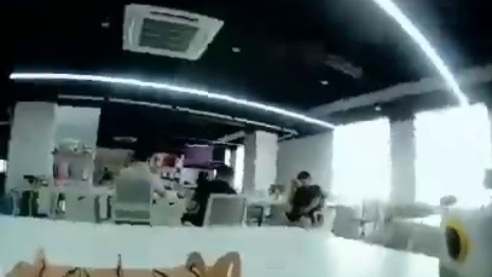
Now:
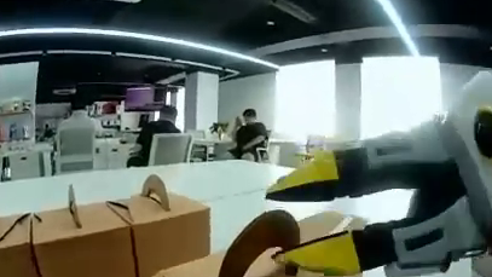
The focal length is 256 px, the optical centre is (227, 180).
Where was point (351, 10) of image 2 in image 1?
[400, 64]
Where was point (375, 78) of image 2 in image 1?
[427, 134]
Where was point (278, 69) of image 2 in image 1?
[334, 129]
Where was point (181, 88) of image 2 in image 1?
[241, 147]
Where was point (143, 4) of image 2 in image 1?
[200, 61]
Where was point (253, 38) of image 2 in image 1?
[308, 97]
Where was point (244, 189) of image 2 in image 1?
[289, 259]
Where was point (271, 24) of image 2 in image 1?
[325, 84]
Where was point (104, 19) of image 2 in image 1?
[163, 74]
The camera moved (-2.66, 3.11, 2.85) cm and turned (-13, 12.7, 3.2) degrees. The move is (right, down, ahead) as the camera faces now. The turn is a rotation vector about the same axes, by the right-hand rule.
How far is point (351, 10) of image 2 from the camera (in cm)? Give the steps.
Match in image 1: (400, 64)
Lens distortion: too large to triangulate
Estimated depth: about 260.0 cm
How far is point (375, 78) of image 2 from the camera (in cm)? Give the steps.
Match in image 1: (427, 134)
Lens distortion: too large to triangulate
Estimated depth: about 378.8 cm
